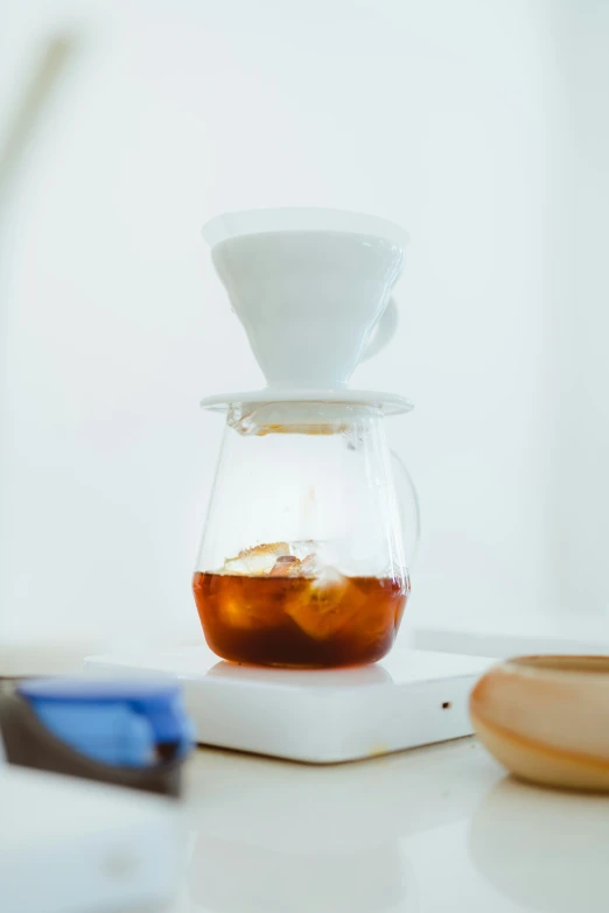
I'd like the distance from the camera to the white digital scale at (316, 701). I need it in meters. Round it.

0.72

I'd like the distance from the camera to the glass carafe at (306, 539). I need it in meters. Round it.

0.83

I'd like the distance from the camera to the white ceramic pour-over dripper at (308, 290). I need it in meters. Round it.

0.82

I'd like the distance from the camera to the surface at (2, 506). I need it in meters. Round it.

1.09

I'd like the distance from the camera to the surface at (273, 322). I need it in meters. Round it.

0.83

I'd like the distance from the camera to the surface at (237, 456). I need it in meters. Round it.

0.86

